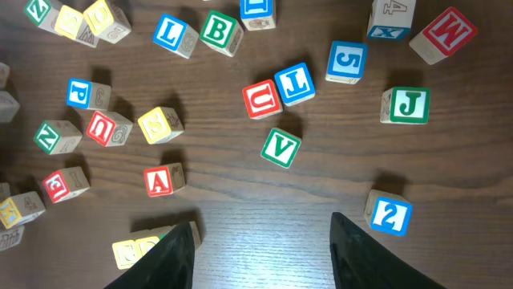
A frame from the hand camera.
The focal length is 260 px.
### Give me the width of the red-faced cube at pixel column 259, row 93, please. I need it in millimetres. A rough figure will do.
31mm

